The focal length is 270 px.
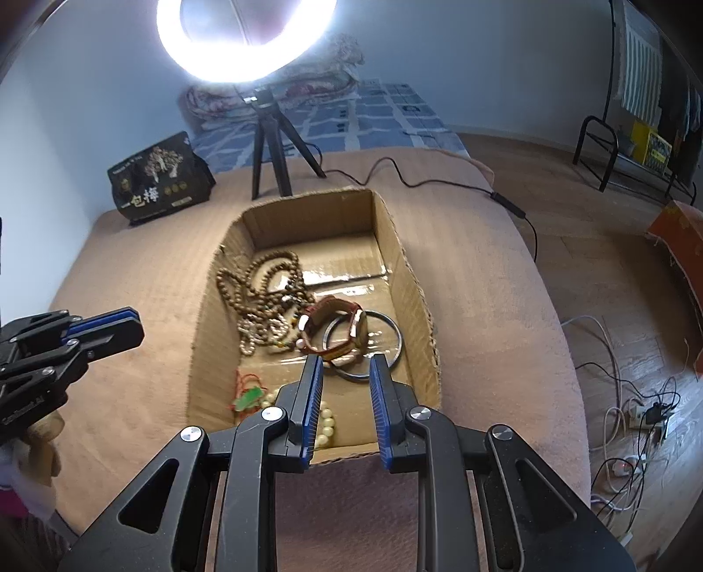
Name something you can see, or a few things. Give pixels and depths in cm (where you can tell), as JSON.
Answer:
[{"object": "tan blanket", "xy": [132, 263], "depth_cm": 38.2}, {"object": "pale bead bracelet", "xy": [327, 418]}, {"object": "cardboard box", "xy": [408, 281], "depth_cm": 21.5}, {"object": "metal bangle", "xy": [389, 347]}, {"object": "wooden bead strands", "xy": [264, 294]}, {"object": "reddish strap", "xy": [334, 329], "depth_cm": 25.1}]

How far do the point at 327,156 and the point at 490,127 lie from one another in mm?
1441

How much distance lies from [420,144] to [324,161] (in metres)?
0.227

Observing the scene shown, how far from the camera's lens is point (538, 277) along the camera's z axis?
27.1 centimetres

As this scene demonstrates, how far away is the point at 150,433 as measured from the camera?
200 millimetres

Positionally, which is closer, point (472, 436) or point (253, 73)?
point (472, 436)

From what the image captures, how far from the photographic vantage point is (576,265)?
65.5 centimetres

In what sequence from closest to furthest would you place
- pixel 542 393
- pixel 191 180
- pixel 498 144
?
pixel 542 393 → pixel 191 180 → pixel 498 144

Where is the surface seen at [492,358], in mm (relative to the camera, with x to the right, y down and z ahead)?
(136, 61, 219)

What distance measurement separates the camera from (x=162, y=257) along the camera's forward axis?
0.375 m

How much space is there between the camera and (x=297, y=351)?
0.241 metres

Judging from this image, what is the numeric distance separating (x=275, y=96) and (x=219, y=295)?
101.6cm

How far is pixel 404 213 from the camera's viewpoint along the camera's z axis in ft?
1.173

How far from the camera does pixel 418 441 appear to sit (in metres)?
0.071

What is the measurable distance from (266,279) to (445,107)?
158.9 cm

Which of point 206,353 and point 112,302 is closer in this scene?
point 206,353

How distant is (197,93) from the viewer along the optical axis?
76.9 cm

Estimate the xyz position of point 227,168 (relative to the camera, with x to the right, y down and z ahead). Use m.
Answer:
(-0.294, -0.309, 0.576)
